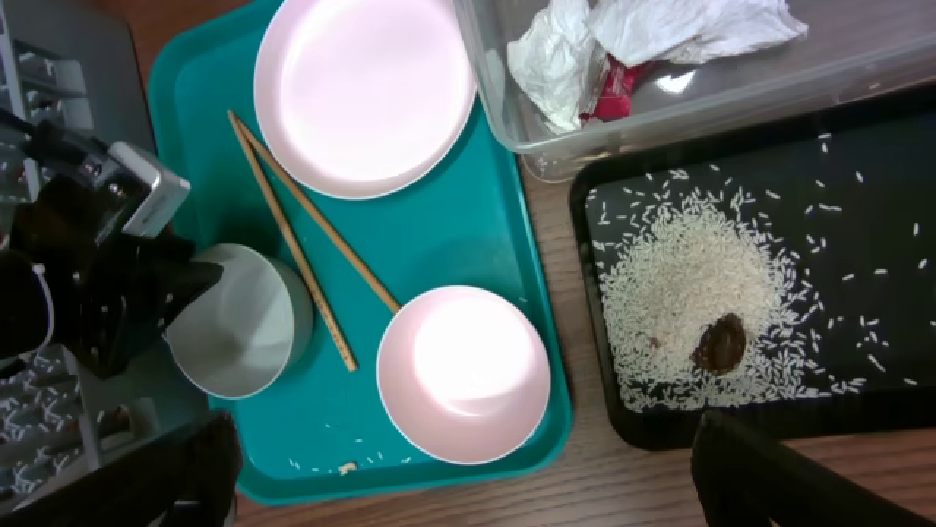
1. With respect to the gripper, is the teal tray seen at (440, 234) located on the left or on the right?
left
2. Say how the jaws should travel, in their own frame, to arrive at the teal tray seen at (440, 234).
20mm left, 62mm down, 269mm forward
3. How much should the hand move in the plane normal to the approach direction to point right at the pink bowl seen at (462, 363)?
2mm left, 145mm down
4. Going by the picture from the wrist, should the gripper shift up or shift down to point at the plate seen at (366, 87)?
up
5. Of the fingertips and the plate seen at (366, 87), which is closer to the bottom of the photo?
the fingertips
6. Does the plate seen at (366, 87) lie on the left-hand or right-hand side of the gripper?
left
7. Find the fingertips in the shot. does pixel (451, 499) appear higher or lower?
lower
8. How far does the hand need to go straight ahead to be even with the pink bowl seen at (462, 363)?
218mm
